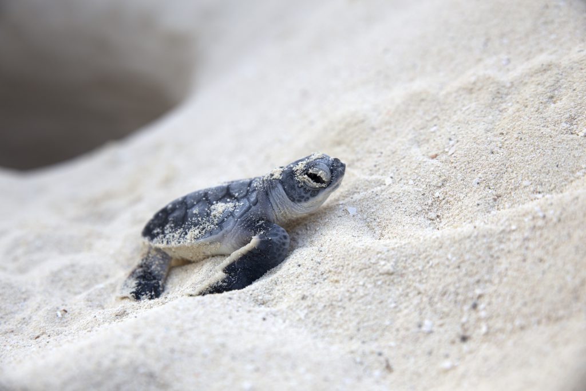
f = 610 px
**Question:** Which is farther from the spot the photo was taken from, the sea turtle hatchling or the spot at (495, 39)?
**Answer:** The spot at (495, 39).

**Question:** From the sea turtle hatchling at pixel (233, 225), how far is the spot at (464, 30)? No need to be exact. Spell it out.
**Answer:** Five inches.

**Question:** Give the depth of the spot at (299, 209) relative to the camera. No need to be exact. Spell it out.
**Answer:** Eight inches.

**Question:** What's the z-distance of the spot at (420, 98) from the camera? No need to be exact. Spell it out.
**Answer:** Nine inches.

